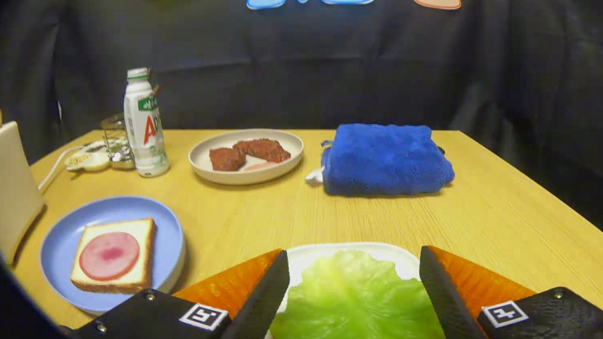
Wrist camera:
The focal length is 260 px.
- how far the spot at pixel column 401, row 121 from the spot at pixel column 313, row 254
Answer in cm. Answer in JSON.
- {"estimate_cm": 62.6}
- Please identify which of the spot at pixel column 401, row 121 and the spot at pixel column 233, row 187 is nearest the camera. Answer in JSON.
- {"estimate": "spot at pixel column 233, row 187"}
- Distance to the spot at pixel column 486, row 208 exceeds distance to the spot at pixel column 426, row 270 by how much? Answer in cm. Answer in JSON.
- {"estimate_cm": 18.1}
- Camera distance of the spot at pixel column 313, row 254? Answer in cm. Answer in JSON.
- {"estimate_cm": 25.5}
